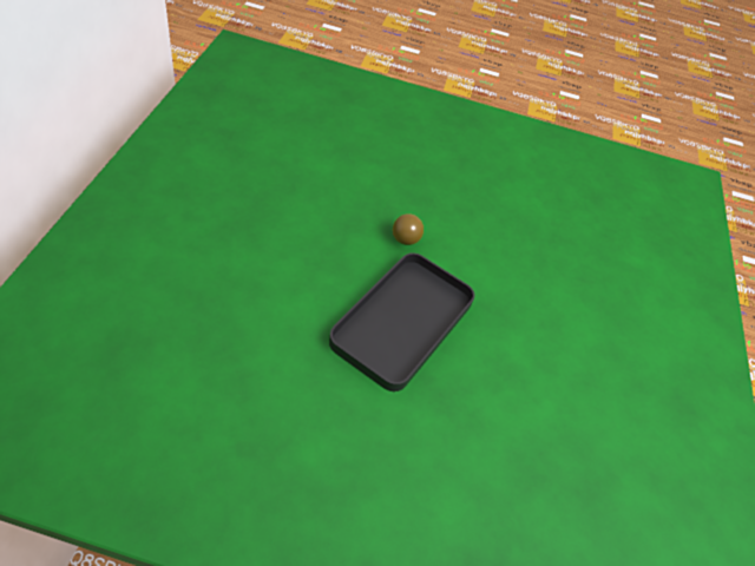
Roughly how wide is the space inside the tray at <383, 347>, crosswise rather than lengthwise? 9.7 centimetres
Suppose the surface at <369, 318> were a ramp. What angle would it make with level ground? 0°
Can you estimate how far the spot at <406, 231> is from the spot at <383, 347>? 15.8 centimetres
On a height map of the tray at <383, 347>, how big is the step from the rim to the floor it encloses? 1.5 centimetres
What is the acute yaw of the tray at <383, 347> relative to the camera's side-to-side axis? 54°
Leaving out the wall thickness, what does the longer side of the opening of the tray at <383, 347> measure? 16.9 centimetres
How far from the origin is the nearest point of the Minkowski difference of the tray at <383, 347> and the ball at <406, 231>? 1.7 centimetres
